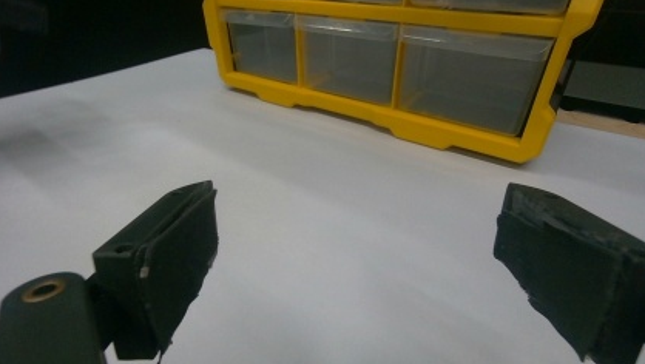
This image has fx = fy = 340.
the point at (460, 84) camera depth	291 mm
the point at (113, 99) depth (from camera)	451 mm
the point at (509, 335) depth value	168 mm
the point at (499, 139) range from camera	285 mm
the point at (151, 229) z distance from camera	69 mm
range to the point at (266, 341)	169 mm
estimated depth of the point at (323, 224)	239 mm
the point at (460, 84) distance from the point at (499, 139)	58 mm
